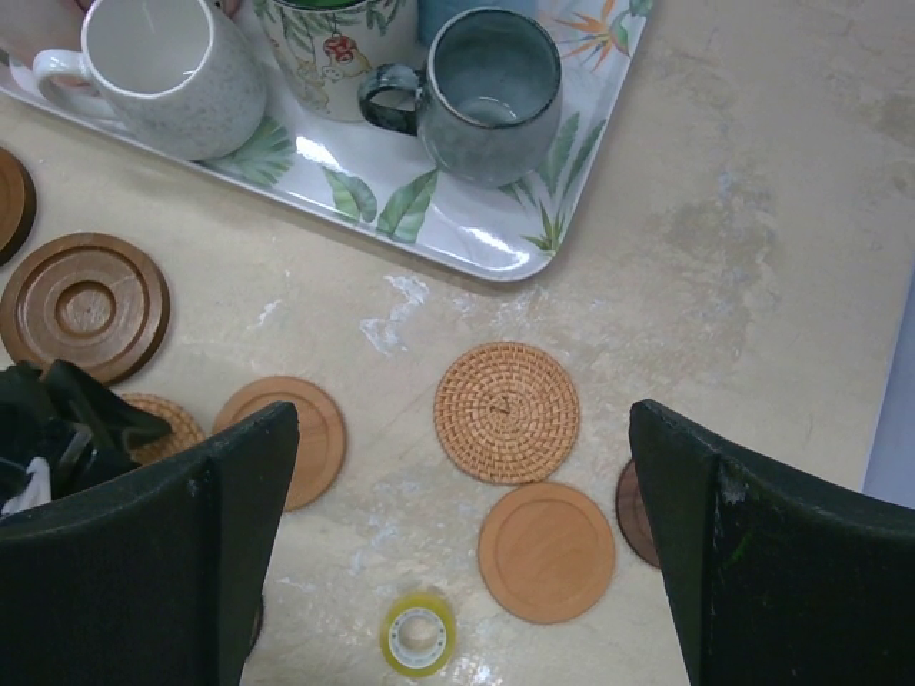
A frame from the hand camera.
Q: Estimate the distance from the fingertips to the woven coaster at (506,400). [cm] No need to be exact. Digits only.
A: 24
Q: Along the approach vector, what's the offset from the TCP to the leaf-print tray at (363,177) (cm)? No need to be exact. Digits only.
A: 27
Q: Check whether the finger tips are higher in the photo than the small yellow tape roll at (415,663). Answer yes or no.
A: yes
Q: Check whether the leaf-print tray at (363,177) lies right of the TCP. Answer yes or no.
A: no
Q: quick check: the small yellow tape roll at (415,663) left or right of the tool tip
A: left
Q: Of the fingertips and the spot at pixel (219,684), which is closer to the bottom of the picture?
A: the spot at pixel (219,684)
